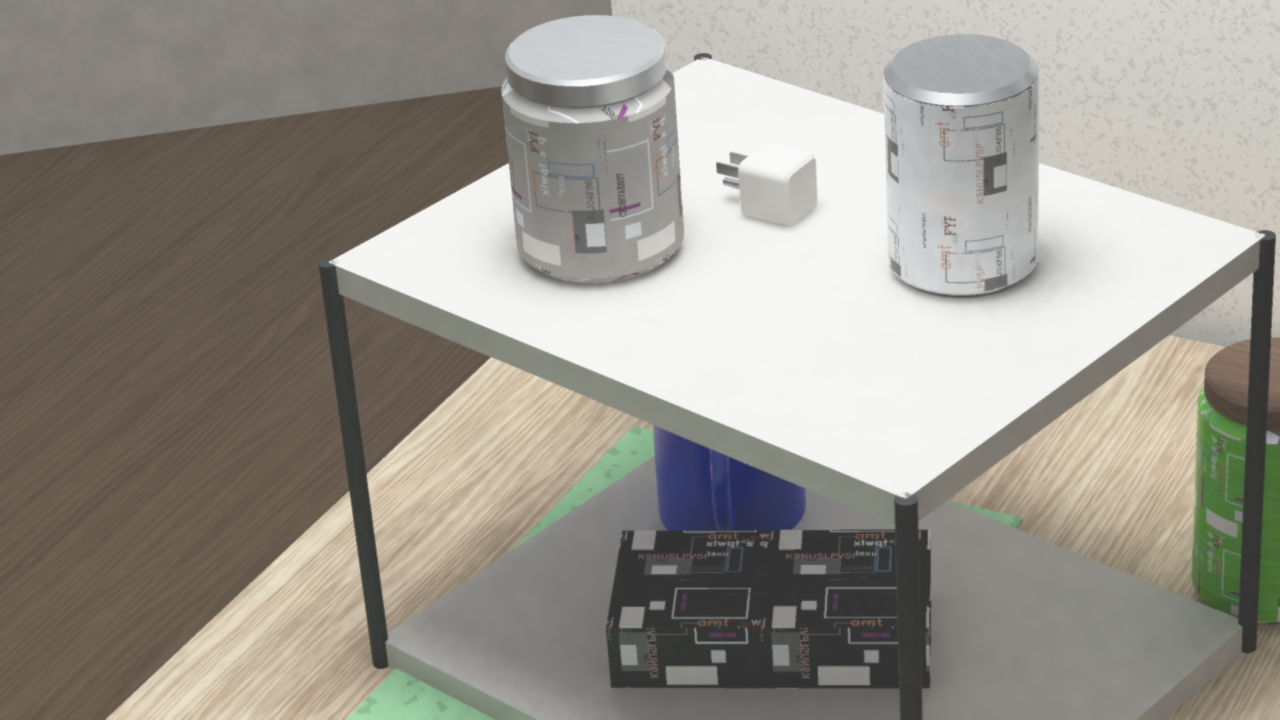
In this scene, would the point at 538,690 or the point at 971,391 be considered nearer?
the point at 971,391

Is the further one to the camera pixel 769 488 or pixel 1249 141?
pixel 1249 141

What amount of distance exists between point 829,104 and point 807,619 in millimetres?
287

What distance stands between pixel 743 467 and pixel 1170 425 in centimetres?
29.8

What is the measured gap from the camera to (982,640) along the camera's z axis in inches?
64.49

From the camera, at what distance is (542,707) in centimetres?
161.2

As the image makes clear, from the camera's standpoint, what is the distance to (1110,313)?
1.46 metres

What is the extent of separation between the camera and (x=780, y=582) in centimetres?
162.6

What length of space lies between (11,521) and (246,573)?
1.011 ft

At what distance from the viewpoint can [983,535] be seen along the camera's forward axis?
172.3cm

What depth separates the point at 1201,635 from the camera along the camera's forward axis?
64.14 inches

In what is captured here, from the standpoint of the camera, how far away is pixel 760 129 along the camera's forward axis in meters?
1.65

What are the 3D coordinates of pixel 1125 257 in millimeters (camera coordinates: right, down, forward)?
(240, -51, 1505)

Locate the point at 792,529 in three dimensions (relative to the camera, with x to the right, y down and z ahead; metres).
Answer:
(0.087, 0.097, 1.741)

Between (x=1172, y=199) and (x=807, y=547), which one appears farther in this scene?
(x=1172, y=199)

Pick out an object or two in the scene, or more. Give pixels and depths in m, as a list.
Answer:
- box (760,609): 1.606 m
- can (962,164): 1.439 m

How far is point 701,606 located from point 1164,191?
47.8cm

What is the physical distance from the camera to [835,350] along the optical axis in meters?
1.45
